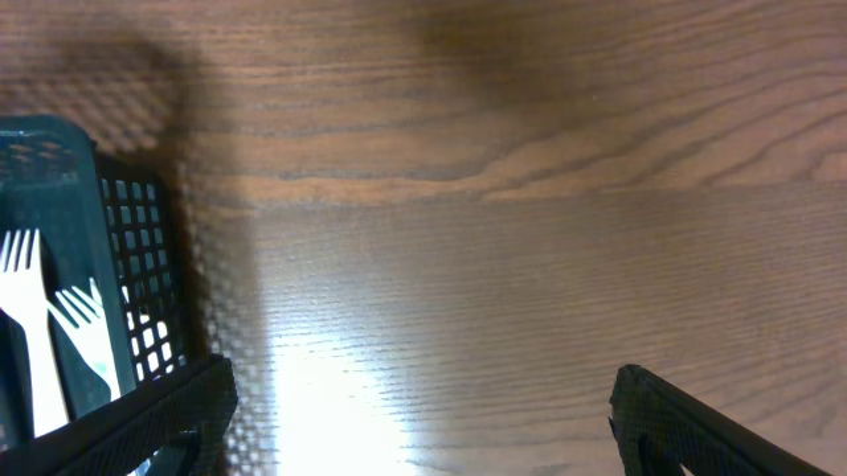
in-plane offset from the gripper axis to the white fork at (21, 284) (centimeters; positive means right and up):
(-22.9, -5.5)
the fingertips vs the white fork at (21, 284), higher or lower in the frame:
lower
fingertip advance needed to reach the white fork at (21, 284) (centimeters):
13.7
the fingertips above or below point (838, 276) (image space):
below
